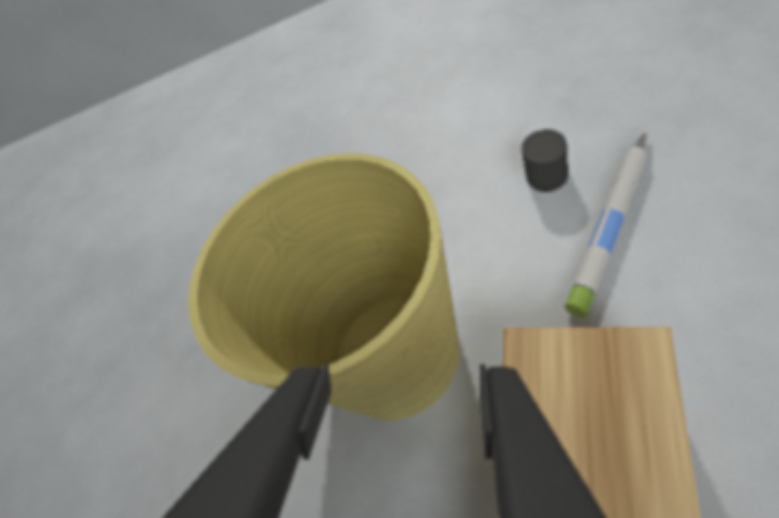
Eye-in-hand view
> Check the distance from my fingertips to the pen at (x=606, y=230). (Unit: inches)
about 6.2 in
> If I want the jaws centered on the block at (x=634, y=482) vertically in the wrist view, how far up or down do I go? (Unit: inches)
down 2.2 in
> What planar move lines the claw up with the cap at (x=546, y=159), no forward motion? (Unit: inches)
right 2.2 in and up 0.3 in
> How far to the left or right of where the gripper is pointing is the cup at (x=332, y=285)? (Unit: inches)
left 1.7 in
> From the fingertips, how far forward (along the gripper axis) is the block at (x=634, y=482)? (Unit: inches)
about 1.0 in
> Moving forward 2.3 in along where it's aimed, does the hand stay short of the cup at (x=332, y=285)? (yes/no)
yes
